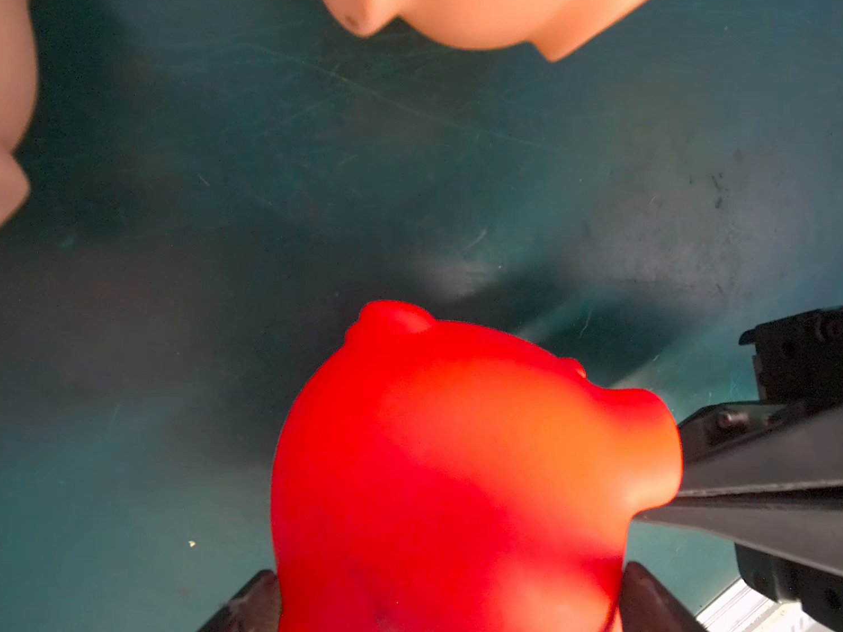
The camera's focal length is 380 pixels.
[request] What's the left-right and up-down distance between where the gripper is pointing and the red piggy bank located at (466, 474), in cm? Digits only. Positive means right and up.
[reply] (0, 3)
